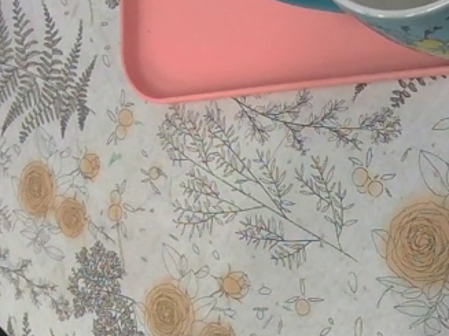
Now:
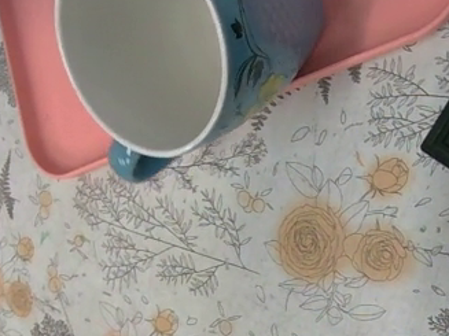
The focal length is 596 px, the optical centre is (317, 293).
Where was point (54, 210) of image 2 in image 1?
[133, 133]
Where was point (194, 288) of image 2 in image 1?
[276, 257]
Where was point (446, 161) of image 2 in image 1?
out of view
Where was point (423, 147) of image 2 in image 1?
out of view
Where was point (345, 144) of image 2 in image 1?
out of view
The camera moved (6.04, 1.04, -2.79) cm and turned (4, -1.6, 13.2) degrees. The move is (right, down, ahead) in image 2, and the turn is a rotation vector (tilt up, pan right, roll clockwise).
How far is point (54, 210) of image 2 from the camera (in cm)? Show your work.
In image 1: (133, 133)
Lens distortion: small
Corrected for the turn = (133, 133) rotated by (-4, 1.6, -13.2) degrees = (127, 221)
Parallax in x = 127 - 54 = 73 px
Pixels from centre = 127 - 317 = -190 px
Depth = (focal length * move right - pixels from centre * move ahead) / parallax = (596 * 6.04 - (-190) * (-2.79)) / 73 = (3599.84 - 530.1) / 73 = 3069.74 / 73 = 42.1 cm
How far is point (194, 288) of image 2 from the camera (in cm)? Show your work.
In image 1: (276, 257)
Lens distortion: small
Corrected for the turn = (276, 257) rotated by (-4, 1.6, -13.2) degrees = (290, 307)
Parallax in x = 290 - 194 = 96 px
Pixels from centre = 290 - 317 = -27 px
Depth = (focal length * move right - pixels from centre * move ahead) / parallax = (596 * 6.04 - (-27) * (-2.79)) / 96 = (3599.84 - 75.33) / 96 = 3524.51 / 96 = 36.7 cm
